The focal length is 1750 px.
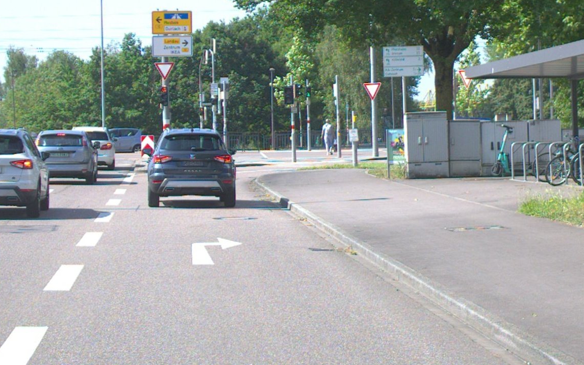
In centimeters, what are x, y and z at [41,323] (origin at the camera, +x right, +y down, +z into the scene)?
(-198, 111, 1387)

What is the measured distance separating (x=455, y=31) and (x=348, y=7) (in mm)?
3359

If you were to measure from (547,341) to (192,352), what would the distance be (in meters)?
2.44

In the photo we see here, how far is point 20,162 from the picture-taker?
2942 centimetres

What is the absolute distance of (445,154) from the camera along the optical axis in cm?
4253

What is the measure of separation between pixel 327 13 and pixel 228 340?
109ft

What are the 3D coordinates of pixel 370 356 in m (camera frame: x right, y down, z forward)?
(0.53, 1.18, 11.97)

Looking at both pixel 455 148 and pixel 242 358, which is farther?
pixel 455 148

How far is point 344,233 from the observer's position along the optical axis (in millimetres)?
25437

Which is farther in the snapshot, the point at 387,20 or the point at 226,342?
the point at 387,20

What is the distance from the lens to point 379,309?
49.6ft

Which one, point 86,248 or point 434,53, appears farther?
point 434,53

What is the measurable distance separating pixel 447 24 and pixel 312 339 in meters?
32.5

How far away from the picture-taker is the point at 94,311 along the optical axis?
14.9 metres

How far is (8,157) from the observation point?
1158 inches

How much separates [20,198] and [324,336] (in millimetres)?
16967

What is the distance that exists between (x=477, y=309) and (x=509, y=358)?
2.23 m

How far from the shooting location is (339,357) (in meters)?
11.9

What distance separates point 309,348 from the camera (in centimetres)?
1229

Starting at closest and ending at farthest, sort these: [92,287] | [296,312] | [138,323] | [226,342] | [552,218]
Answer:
[226,342], [138,323], [296,312], [92,287], [552,218]

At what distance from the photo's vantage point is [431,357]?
12.0m

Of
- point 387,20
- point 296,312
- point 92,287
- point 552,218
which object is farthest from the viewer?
point 387,20

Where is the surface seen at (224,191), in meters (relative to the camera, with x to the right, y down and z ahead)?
(-1.30, 0.17, 33.47)
